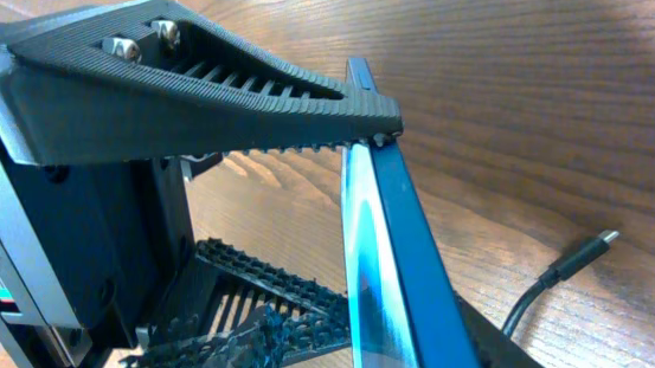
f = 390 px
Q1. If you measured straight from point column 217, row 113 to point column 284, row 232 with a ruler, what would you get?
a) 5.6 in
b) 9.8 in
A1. b

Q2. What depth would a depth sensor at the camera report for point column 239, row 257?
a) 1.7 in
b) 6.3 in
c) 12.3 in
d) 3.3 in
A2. b

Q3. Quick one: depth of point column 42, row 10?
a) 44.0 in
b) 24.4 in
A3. b

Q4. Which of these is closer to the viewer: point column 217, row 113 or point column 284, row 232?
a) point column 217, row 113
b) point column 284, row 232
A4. a

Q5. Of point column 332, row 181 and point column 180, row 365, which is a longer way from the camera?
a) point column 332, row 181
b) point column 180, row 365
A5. a

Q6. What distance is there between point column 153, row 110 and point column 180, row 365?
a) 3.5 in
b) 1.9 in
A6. a

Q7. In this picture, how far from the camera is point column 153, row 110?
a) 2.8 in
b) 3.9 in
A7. a

